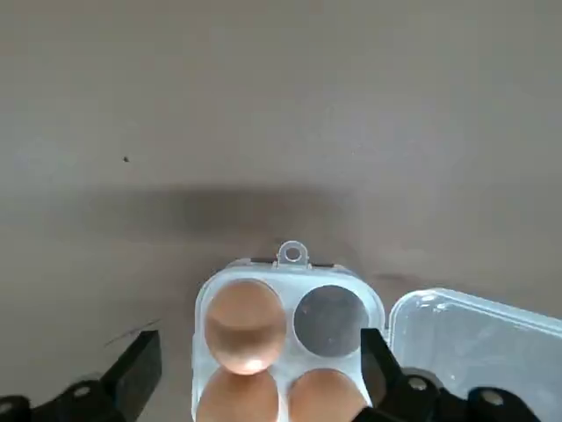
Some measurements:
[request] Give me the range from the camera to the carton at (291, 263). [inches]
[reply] Approx. 7.4 in.
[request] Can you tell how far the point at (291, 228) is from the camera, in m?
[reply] Approx. 0.213 m.
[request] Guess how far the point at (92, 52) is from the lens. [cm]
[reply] Approx. 21.0 cm.
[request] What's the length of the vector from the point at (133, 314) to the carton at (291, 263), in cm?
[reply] Approx. 11.4 cm.
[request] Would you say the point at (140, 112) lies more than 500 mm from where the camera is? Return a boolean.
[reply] False
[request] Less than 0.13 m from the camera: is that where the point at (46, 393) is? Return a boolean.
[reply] False
